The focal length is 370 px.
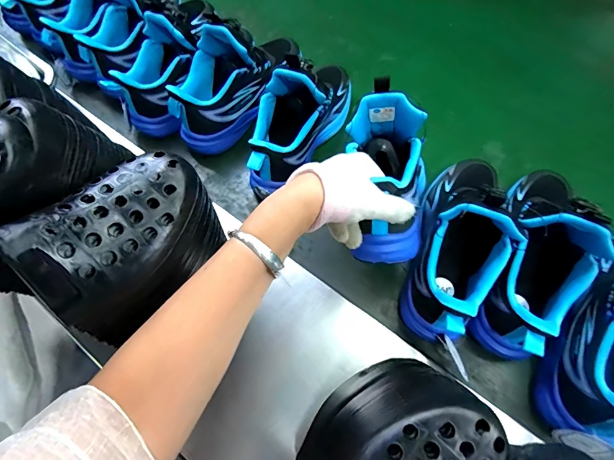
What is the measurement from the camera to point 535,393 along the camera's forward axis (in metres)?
0.401

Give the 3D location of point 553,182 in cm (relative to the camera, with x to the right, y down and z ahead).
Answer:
(32.7, -6.3, 48.6)

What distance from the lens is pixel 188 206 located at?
0.298 metres

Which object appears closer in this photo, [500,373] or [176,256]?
[176,256]

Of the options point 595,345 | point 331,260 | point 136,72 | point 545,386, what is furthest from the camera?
point 136,72

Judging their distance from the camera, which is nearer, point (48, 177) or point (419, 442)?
point (419, 442)

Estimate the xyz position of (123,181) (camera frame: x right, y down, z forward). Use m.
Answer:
(-0.143, -0.038, 0.285)

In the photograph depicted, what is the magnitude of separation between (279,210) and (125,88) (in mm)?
382

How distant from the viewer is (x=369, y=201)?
0.317 m

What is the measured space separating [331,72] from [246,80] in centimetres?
13.4

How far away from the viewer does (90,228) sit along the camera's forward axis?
0.843ft

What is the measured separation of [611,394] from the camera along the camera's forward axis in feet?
1.049

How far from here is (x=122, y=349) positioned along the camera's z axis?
0.851 feet

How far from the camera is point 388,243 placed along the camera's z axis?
374 mm

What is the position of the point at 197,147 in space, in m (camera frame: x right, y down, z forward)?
(-0.168, -0.126, 0.559)

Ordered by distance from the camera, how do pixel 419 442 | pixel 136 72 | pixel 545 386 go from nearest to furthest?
pixel 419 442
pixel 545 386
pixel 136 72

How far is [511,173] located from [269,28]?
51.6 centimetres

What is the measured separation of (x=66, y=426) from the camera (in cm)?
21.6

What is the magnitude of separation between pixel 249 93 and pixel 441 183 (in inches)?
12.02

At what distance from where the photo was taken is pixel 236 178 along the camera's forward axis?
1.841 ft

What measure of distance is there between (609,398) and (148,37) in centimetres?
69.4

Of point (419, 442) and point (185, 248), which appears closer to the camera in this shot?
point (419, 442)

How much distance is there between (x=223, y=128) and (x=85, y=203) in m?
0.311
